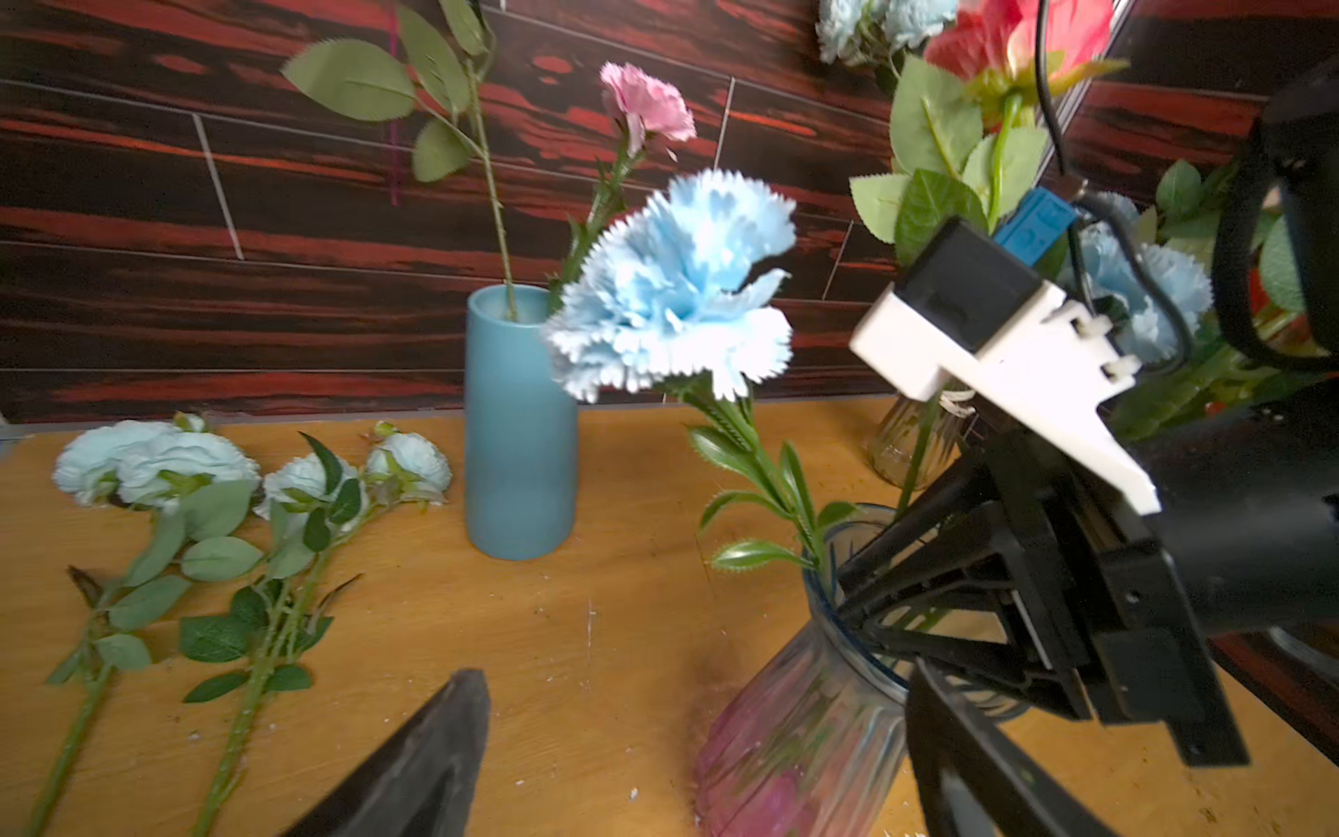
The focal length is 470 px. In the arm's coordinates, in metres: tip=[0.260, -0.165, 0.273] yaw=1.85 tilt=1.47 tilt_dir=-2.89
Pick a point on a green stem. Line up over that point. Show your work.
Green stem: pixel (481, 134)
Going straight down, the gripper lands: below the image
Offset right in the image: about -0.155 m
Offset up in the image: about 0.329 m
Image right, in the arm's axes = (cos(yaw), sin(yaw)) = (cos(1.85), sin(1.85)) = (-0.276, 0.961)
Image up, in the arm's axes = (-sin(yaw), cos(yaw)) = (-0.961, -0.276)
Move = offset right * image right + offset up * image up = -0.155 * (-0.276, 0.961) + 0.329 * (-0.961, -0.276) = (-0.273, -0.240) m
Target = tip + move = (0.260, -0.165) + (-0.273, -0.240) = (-0.013, -0.405) m
Length of the move = sqrt((-0.273)^2 + (-0.240)^2) = 0.363 m
Lined up to begin with (within 0.02 m)? 0.363 >= 0.02, so no
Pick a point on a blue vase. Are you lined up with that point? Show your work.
Blue vase: pixel (518, 408)
Going straight down, the gripper lands: below the image
Offset right in the image: about -0.100 m
Offset up in the image: about 0.245 m
Image right, in the arm's axes = (cos(yaw), sin(yaw)) = (cos(1.85), sin(1.85)) = (-0.276, 0.961)
Image up, in the arm's axes = (-sin(yaw), cos(yaw)) = (-0.961, -0.276)
Move = offset right * image right + offset up * image up = -0.100 * (-0.276, 0.961) + 0.245 * (-0.961, -0.276) = (-0.208, -0.164) m
Target = tip + move = (0.260, -0.165) + (-0.208, -0.164) = (0.052, -0.329) m
Length of the move = sqrt((-0.208)^2 + (-0.164)^2) = 0.265 m
Lined up (within 0.02 m)? 0.265 >= 0.02, so no
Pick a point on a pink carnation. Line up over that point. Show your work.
Pink carnation: pixel (644, 100)
Going straight down, the gripper lands: below the image
Offset right in the image: about -0.045 m
Offset up in the image: about 0.314 m
Image right, in the arm's axes = (cos(yaw), sin(yaw)) = (cos(1.85), sin(1.85)) = (-0.276, 0.961)
Image up, in the arm's axes = (-sin(yaw), cos(yaw)) = (-0.961, -0.276)
Move = offset right * image right + offset up * image up = -0.045 * (-0.276, 0.961) + 0.314 * (-0.961, -0.276) = (-0.289, -0.130) m
Target = tip + move = (0.260, -0.165) + (-0.289, -0.130) = (-0.029, -0.295) m
Length of the move = sqrt((-0.289)^2 + (-0.130)^2) = 0.317 m
Lined up to begin with (within 0.02 m)? 0.317 >= 0.02, so no
